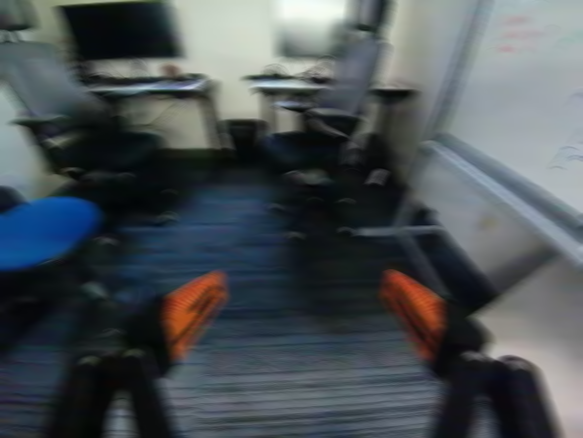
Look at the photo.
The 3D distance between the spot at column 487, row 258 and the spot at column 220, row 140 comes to 2.51 m.
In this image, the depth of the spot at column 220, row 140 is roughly 2.39 m.
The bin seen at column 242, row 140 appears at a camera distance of 2.19 m.
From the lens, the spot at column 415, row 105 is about 1.73 m away.
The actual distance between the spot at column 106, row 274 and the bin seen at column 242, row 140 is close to 1.59 m.
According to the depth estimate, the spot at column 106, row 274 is 1.24 m from the camera.
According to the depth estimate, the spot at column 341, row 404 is 0.81 m from the camera.
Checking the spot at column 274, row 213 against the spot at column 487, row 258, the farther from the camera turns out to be the spot at column 274, row 213.
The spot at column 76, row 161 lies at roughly 1.20 m from the camera.
